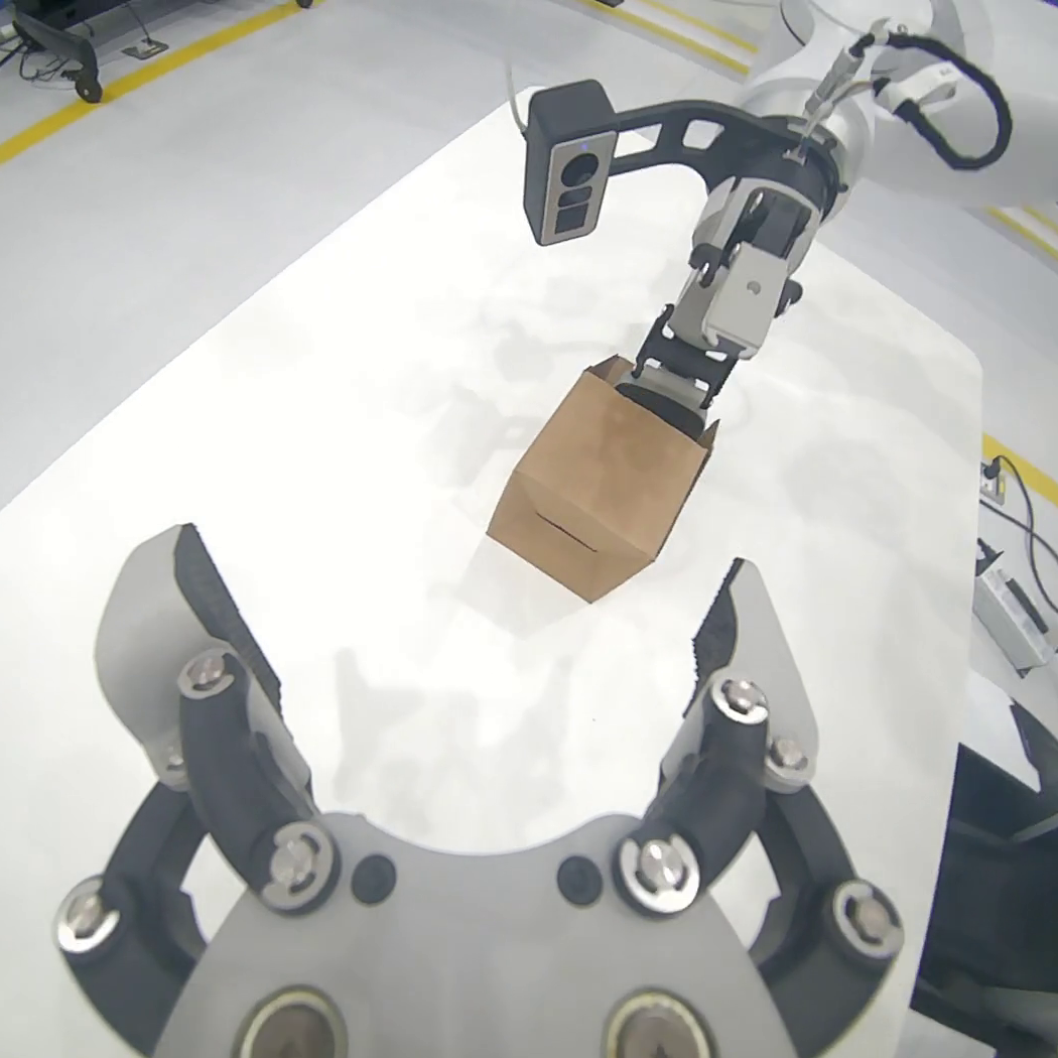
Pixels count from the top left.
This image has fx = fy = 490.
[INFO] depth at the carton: 23.8cm.
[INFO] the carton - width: 8.1cm.
